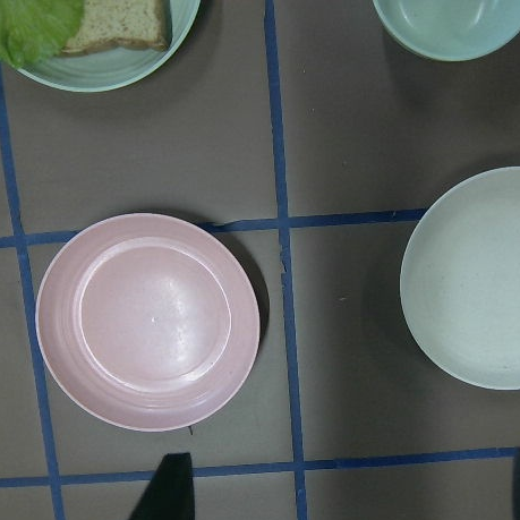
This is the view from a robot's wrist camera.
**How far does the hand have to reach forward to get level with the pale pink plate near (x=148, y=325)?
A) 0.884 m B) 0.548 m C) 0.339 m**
C

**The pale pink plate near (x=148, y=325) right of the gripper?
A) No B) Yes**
A

